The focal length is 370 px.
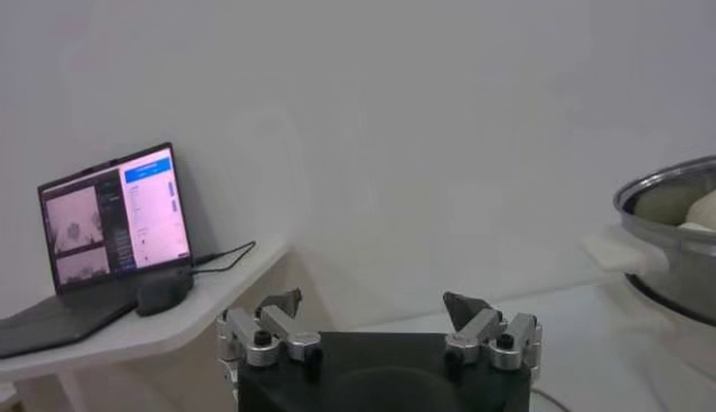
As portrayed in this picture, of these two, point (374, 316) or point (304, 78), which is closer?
point (304, 78)

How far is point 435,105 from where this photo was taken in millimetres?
622

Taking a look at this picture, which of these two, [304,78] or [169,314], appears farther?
[304,78]

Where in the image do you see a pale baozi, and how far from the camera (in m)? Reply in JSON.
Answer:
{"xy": [705, 209], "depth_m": 0.376}

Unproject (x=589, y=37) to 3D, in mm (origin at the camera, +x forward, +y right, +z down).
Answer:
(558, 353, -266)

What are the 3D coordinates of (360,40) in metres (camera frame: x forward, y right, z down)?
(0.626, 0.005, -0.291)

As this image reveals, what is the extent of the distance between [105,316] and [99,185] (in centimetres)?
37.8

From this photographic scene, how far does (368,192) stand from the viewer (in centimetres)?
67.2

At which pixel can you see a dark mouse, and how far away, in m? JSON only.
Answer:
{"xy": [163, 291], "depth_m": 0.501}

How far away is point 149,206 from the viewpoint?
0.729 m

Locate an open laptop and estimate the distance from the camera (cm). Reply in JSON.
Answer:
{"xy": [106, 228], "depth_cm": 75.7}

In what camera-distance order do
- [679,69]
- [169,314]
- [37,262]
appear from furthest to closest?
[37,262] > [679,69] > [169,314]

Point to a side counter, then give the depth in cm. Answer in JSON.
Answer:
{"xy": [214, 295], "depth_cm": 50.5}

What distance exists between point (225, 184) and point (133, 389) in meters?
0.593

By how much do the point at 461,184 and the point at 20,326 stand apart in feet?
2.505

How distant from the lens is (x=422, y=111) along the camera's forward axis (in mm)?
628

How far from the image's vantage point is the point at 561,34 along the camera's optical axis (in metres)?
0.565

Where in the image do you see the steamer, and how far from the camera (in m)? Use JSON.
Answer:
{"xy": [671, 240], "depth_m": 0.282}

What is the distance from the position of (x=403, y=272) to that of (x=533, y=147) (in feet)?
1.015

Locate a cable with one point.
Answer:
(207, 260)

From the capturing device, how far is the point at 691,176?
39.1 centimetres

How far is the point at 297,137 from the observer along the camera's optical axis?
0.681 meters

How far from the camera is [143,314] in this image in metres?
0.489
